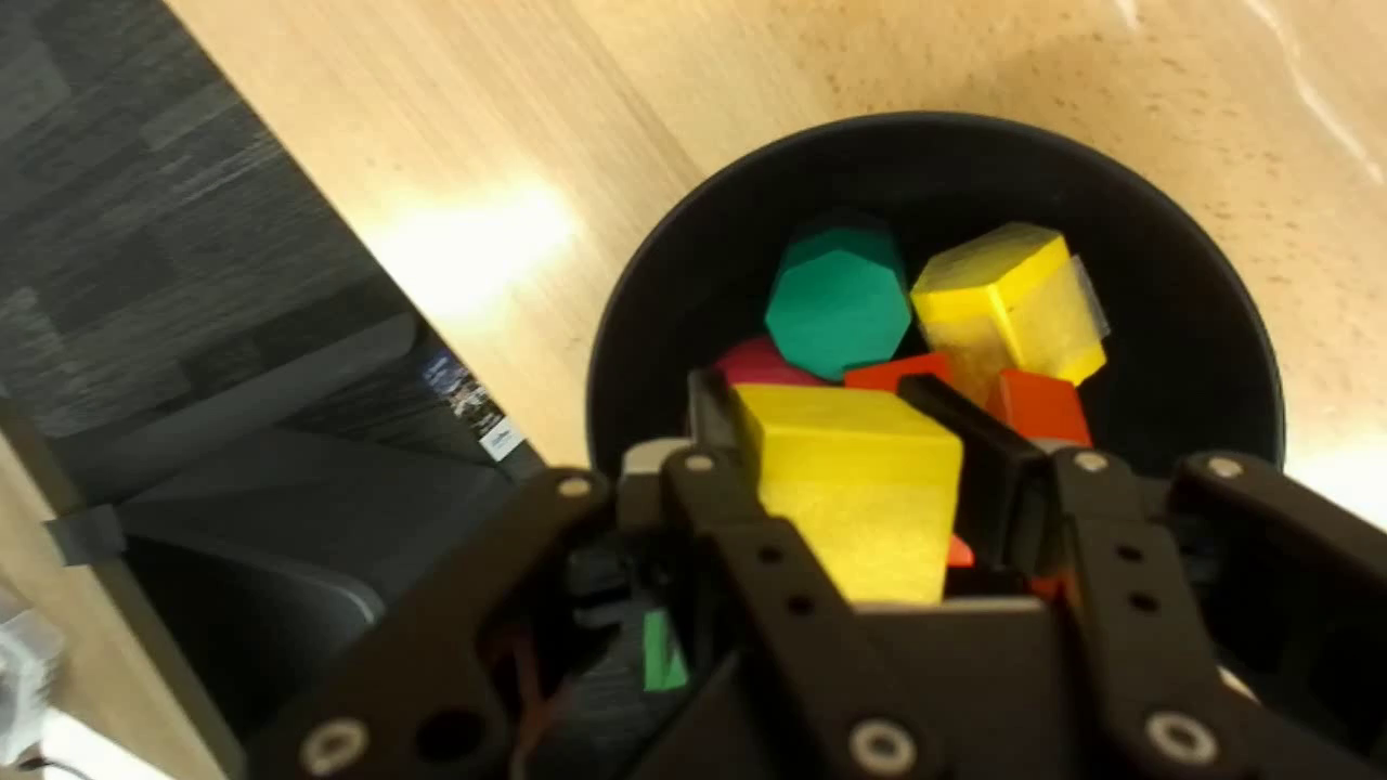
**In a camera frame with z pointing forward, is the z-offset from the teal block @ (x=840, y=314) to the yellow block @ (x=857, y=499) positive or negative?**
Negative

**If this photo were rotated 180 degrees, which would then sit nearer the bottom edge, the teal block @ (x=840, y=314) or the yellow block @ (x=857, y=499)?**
The teal block

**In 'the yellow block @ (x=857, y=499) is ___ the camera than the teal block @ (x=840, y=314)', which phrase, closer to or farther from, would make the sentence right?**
Closer to

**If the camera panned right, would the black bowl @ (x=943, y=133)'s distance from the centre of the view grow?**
No

